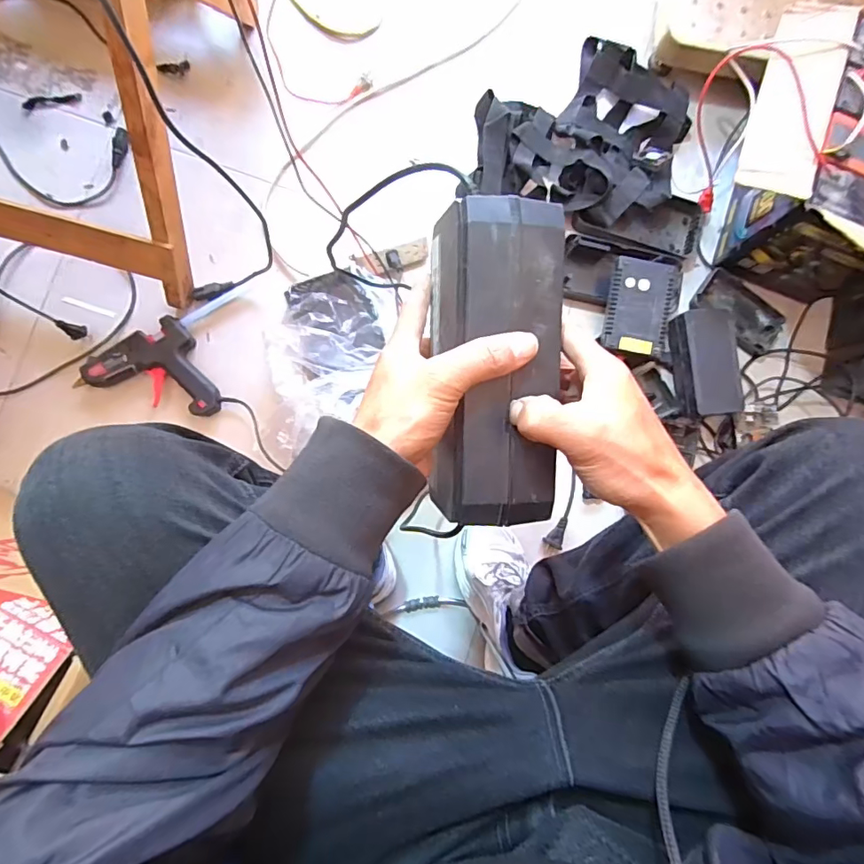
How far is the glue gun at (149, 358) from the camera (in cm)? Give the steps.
Opposite edges: (81, 365), (222, 405)
Actual span ≈ 22.6 cm
Apparent span = √((222 − 81)² + (405 − 365)²) = 147 px
Focal length ≈ 510 px
Distance from the camera = focal length × actual span / apparent span = 510 × 22.6 / 147 = 78.4 cm
